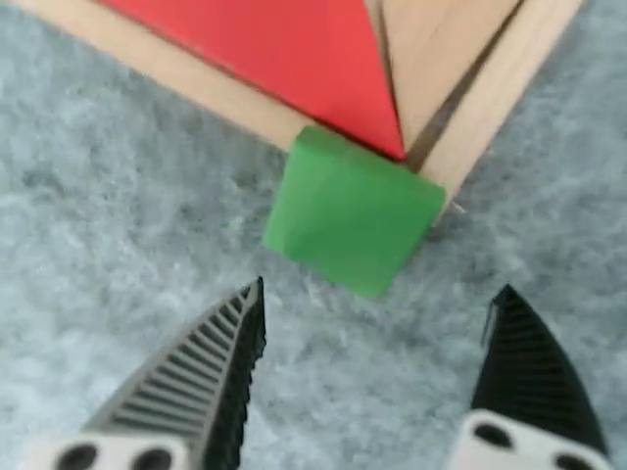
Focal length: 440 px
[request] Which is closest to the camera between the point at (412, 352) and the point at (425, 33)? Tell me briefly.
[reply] The point at (425, 33), it seems.
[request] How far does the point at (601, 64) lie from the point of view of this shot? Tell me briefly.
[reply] About 9.5 cm.
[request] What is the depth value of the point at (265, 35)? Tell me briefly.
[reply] Maybe 9.9 cm.
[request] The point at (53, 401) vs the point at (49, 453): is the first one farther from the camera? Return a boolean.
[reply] True
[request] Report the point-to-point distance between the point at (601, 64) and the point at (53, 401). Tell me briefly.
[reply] Approximately 17.9 cm.
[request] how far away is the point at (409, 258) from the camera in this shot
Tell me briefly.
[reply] I'd estimate 11.5 cm.
